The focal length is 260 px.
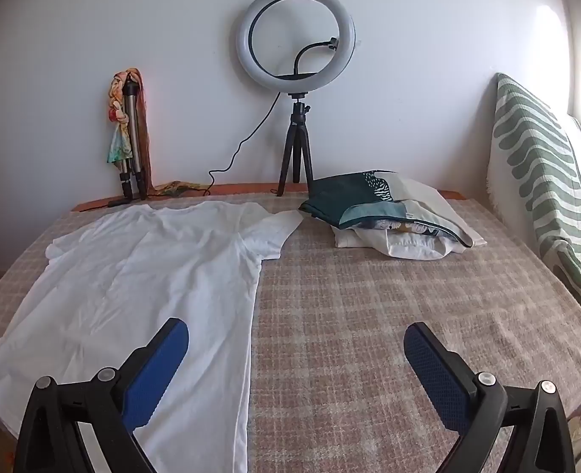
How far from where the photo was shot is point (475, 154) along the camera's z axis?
24.29 inches

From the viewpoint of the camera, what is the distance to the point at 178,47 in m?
0.453

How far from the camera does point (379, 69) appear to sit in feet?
1.671

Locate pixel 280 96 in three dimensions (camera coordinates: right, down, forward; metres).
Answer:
(-0.024, -0.323, 0.542)

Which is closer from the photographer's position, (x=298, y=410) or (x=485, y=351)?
(x=298, y=410)

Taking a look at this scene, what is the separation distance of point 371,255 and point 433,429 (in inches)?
10.30

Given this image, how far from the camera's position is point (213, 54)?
47.6 centimetres

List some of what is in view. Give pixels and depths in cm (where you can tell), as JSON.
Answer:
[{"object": "scarf", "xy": [120, 146], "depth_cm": 51.1}, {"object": "bare cover", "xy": [398, 310], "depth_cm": 28.3}, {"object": "tripod", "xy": [297, 136], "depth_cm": 53.1}, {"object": "green-patterned cushion", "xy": [547, 186]}]

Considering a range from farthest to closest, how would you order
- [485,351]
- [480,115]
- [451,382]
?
[480,115]
[485,351]
[451,382]

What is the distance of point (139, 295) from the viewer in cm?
29.4

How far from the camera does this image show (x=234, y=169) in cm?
63.3

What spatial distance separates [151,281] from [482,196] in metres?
0.924

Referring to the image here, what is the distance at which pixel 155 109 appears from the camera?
528 mm

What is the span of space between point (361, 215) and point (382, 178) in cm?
15.4

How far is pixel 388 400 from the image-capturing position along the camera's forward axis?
18.9 centimetres

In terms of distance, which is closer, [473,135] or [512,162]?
[512,162]

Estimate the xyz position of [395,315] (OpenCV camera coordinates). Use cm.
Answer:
(12.3, 9.1, 27.8)

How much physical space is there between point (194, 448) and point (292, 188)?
566 mm
